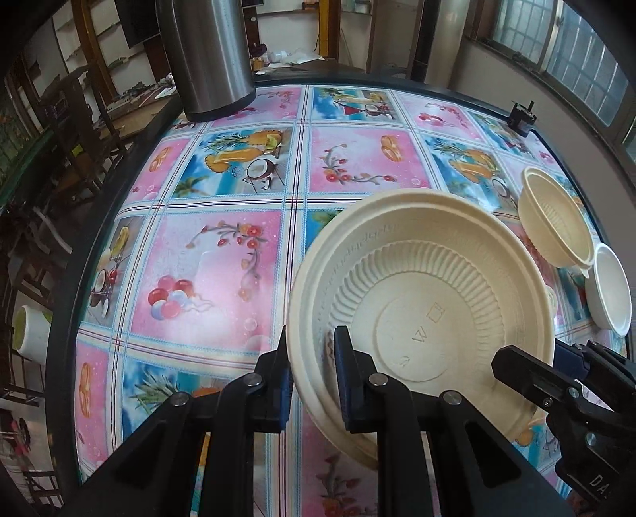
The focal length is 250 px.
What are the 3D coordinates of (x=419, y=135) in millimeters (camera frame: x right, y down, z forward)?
(137, -178, 269)

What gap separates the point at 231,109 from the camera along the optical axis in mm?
295

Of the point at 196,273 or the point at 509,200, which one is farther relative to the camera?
the point at 509,200

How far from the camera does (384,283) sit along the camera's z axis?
145 mm

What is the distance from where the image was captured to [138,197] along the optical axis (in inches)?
8.87

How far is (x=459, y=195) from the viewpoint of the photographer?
0.22 meters

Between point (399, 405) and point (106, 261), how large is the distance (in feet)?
0.91

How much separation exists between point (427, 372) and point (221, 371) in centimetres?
13.4

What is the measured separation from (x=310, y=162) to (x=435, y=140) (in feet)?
0.58

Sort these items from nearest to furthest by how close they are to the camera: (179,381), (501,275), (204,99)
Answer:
(501,275) → (179,381) → (204,99)

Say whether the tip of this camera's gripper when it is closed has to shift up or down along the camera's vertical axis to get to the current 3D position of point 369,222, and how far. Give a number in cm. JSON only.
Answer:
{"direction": "up", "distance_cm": 5.9}

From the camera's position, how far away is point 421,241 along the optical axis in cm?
14.0

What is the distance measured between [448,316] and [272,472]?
0.15m

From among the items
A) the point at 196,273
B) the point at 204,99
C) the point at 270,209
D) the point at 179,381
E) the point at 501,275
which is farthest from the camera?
the point at 204,99

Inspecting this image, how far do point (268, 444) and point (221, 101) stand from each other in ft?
1.33

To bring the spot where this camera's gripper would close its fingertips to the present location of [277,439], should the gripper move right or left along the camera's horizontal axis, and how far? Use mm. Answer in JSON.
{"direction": "left", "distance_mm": 25}

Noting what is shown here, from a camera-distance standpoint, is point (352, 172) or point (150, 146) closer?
point (352, 172)

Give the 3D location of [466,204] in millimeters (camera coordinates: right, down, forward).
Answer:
(87, -38, 120)

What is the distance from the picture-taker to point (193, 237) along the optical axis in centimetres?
20.0

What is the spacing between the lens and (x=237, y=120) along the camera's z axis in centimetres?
29.0

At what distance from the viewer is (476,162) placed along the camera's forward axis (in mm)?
253

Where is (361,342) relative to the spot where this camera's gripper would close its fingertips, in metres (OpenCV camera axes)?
(0.026, 0.006, 0.001)

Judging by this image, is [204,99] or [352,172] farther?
[204,99]

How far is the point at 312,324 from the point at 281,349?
0.054ft

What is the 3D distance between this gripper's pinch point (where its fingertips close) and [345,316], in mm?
19

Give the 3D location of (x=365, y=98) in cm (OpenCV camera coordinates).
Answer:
(7.9, -27.4, 31.7)

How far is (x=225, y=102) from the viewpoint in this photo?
0.927 feet
